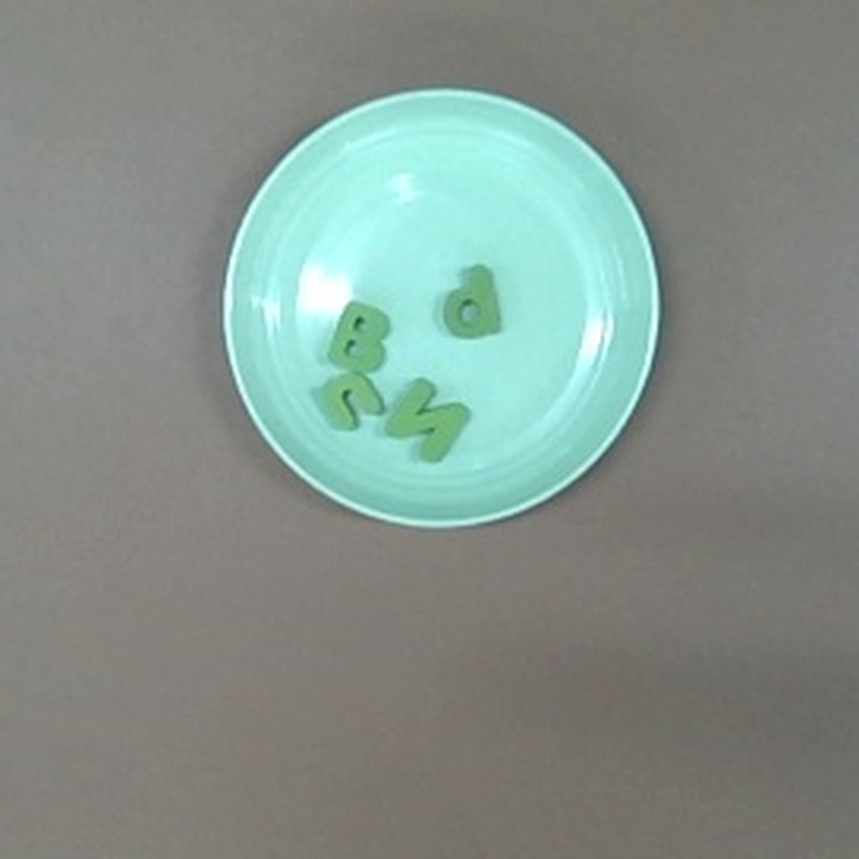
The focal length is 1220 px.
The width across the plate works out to twenty centimetres.
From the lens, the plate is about fifty-six centimetres away.
